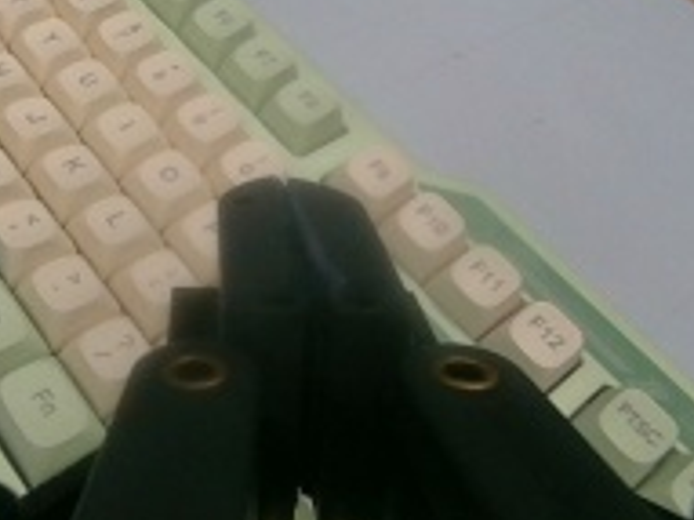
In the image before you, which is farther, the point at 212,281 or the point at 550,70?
the point at 550,70

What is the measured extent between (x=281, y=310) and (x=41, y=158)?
12.7 centimetres

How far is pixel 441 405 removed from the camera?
0.234 feet

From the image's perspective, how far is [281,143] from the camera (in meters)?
0.21

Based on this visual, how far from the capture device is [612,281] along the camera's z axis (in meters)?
0.27

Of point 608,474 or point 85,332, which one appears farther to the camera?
point 85,332

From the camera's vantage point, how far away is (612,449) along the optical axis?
0.599ft

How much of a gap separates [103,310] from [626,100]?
0.807ft

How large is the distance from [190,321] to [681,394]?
0.497ft

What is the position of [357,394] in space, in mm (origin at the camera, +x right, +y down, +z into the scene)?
(1, 13, 81)

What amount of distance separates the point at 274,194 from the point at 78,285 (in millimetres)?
78

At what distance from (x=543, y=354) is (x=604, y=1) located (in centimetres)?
24.6

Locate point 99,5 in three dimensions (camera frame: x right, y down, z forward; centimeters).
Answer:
(-7.1, -7.3, 21.6)

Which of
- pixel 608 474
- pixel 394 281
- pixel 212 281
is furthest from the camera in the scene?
pixel 212 281

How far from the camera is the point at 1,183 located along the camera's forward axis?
0.575 feet

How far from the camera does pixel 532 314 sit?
193 millimetres

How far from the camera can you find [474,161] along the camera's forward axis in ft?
0.93

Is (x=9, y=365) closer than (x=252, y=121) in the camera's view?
Yes

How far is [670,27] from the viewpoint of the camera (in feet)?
1.25

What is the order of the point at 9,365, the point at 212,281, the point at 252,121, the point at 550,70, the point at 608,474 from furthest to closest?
1. the point at 550,70
2. the point at 252,121
3. the point at 212,281
4. the point at 9,365
5. the point at 608,474

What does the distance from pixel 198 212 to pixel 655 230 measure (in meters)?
0.17

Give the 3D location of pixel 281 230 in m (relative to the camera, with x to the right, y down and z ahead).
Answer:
(-0.008, -0.004, 0.096)

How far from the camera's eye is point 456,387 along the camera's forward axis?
74mm
